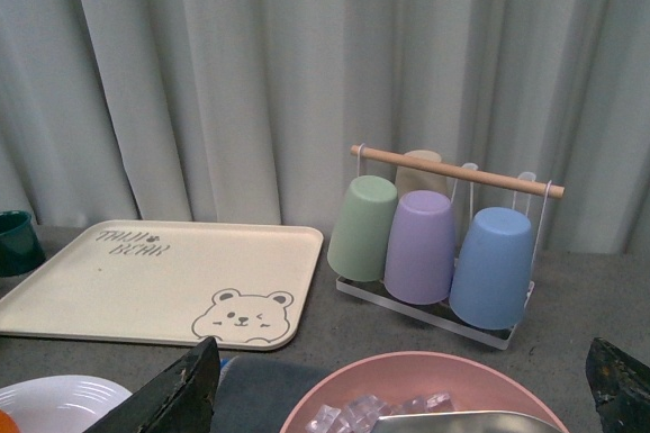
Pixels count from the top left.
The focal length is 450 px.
**Question:** For alignment with the scoop at (525, 432), would you move the gripper left or right?
1) left
2) right
**Answer:** 2

**Question:** For alignment with the cups at (423, 249), would you move the gripper left or right?
1) left
2) right
**Answer:** 2

**Question:** on the wrist cam picture how far up or down is the scoop at (525, 432) from where the fingers aim
1) up by 17.8 centimetres
2) down by 17.8 centimetres
**Answer:** 2

